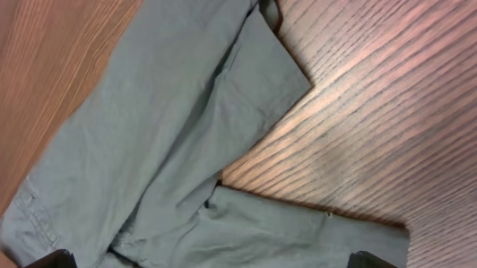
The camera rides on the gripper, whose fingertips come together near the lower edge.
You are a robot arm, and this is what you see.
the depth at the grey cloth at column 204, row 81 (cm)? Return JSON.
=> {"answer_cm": 27.9}
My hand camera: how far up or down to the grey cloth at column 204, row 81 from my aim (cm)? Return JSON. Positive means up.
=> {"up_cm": 2.4}
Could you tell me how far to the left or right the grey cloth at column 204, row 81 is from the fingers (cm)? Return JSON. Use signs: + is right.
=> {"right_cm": -0.7}
